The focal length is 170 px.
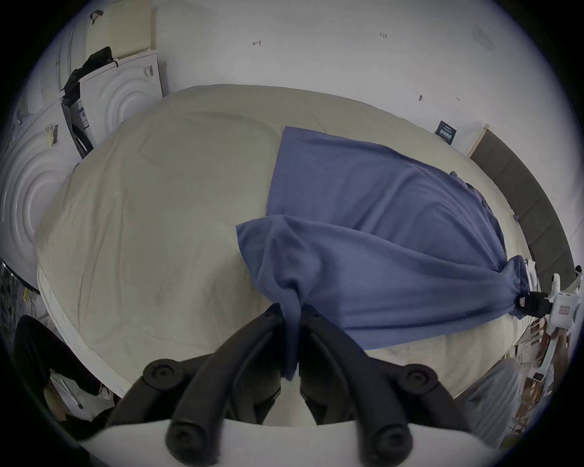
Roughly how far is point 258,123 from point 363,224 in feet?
1.001

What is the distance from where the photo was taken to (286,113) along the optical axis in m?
0.381

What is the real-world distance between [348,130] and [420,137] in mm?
470

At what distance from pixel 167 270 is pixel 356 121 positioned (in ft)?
1.885

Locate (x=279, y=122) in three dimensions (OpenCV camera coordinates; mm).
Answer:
(-30, -254, 337)

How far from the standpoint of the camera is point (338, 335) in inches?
2.83

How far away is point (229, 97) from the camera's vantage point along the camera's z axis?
0.470m

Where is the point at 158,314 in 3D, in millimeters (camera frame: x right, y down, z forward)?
(-131, 79, 124)

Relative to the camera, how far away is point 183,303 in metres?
0.135

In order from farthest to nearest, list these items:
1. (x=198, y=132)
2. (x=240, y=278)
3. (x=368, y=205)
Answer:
(x=198, y=132) → (x=368, y=205) → (x=240, y=278)

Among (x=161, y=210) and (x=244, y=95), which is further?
(x=244, y=95)

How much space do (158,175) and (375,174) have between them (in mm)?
358

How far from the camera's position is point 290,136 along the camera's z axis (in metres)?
0.281

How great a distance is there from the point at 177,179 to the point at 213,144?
0.100m

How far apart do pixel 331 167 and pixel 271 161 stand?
0.092 metres

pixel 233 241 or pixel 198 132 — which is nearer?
pixel 233 241

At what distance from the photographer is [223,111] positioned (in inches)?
14.34

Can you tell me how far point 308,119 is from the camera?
371 mm

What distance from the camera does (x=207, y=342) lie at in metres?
0.122

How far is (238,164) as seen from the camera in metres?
0.236

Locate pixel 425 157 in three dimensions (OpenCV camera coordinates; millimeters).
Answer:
(399, -232, 385)

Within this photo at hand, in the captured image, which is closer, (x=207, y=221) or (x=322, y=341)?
(x=322, y=341)

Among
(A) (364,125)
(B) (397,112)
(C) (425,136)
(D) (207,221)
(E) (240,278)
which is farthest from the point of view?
(B) (397,112)
